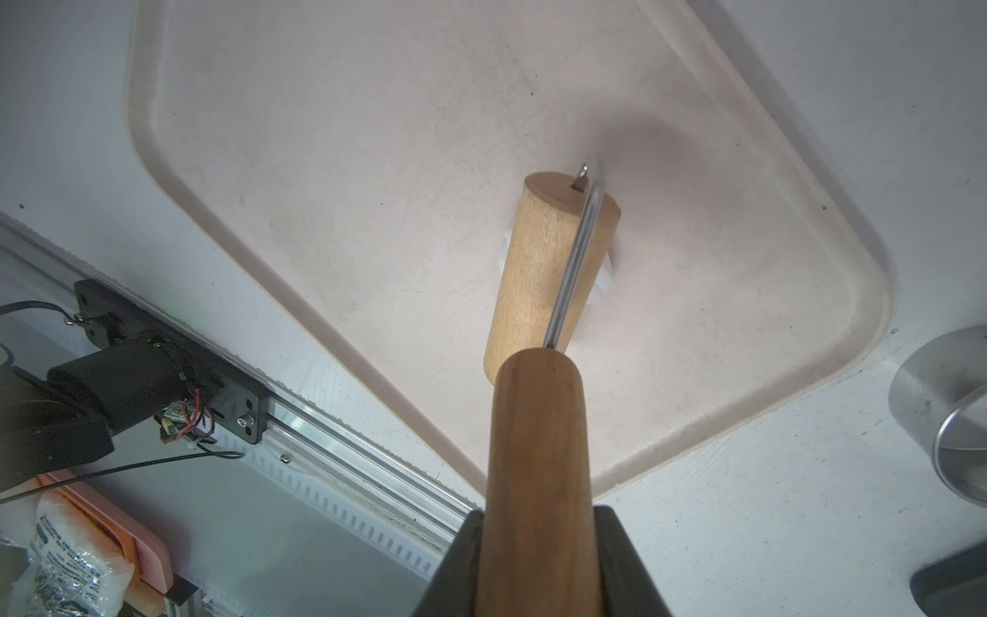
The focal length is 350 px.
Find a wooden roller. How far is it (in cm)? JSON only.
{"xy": [550, 209], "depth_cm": 13.0}
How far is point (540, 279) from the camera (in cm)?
14.0
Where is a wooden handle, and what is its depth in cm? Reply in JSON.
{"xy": [540, 562], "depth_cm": 6.7}
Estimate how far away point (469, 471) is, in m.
0.28
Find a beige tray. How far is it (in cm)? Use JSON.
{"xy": [344, 133], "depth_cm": 19.6}
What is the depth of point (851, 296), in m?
0.16
